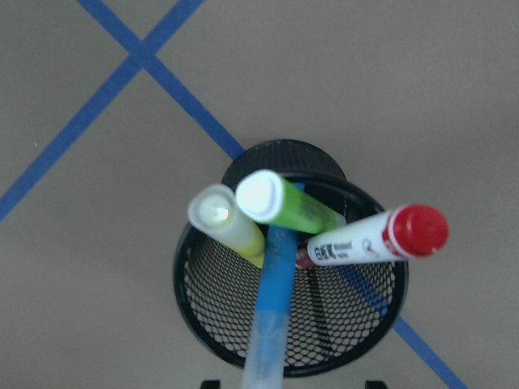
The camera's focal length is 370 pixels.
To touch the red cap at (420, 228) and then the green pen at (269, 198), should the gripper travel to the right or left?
left
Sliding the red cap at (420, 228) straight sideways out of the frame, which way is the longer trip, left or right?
left
